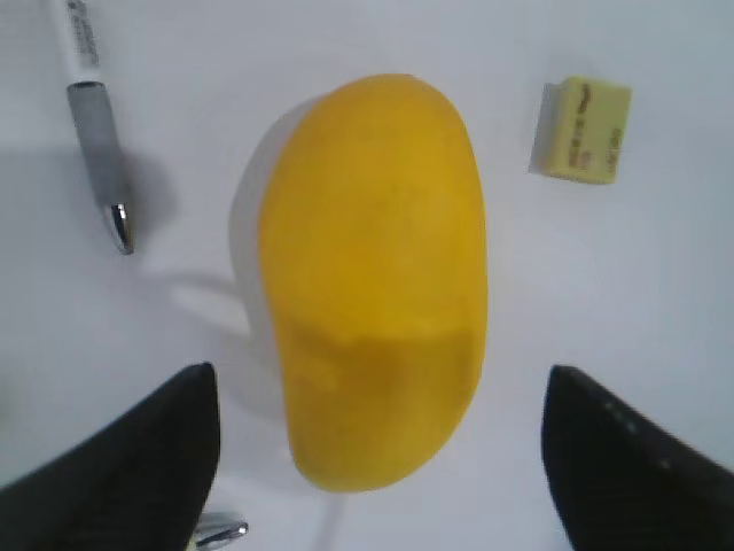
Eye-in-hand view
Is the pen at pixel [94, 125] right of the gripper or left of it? left
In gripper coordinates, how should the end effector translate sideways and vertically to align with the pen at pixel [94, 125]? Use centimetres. left by 8.8 cm; up by 5.0 cm
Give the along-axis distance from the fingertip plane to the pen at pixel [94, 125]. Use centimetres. 8.0 cm
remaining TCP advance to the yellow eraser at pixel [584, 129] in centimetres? 8.7 cm
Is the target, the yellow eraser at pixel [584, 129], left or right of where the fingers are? right
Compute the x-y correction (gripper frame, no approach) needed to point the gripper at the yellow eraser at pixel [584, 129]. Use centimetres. right by 6.7 cm; up by 4.8 cm
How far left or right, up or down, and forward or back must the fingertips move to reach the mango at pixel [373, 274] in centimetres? left by 0.1 cm; up by 2.0 cm; forward by 3.1 cm
